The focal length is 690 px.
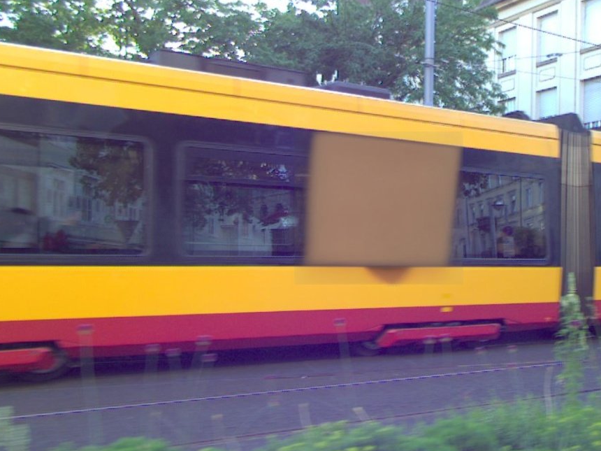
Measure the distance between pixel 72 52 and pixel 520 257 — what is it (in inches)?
256

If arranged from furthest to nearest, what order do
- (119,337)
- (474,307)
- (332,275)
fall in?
(474,307) → (332,275) → (119,337)

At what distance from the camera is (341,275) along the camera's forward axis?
849 cm

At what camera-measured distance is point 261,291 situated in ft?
26.1

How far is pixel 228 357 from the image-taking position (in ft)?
26.4

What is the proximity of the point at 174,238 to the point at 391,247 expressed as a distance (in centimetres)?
282

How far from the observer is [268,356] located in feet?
26.9

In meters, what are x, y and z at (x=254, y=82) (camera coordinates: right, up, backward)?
(-0.53, 1.58, -8.03)

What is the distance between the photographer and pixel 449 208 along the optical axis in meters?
9.36

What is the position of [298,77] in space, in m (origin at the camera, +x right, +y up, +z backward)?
(-0.01, 1.72, -8.42)

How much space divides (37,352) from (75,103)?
95.2 inches

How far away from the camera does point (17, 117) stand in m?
6.87

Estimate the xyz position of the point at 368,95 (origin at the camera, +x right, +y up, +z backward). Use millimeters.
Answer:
(876, 1585, -8755)

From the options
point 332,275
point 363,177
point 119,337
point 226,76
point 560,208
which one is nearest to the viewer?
point 119,337

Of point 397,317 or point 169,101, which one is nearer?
point 169,101

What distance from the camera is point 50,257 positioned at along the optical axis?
6.96m

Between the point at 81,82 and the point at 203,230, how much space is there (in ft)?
6.24

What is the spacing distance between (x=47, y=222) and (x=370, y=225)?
4206mm

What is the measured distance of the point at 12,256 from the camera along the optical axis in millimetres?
6803

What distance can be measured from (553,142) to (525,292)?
2.24 metres

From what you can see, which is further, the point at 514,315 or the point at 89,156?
the point at 514,315

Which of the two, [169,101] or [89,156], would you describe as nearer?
[169,101]

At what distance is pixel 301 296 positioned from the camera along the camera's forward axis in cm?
821
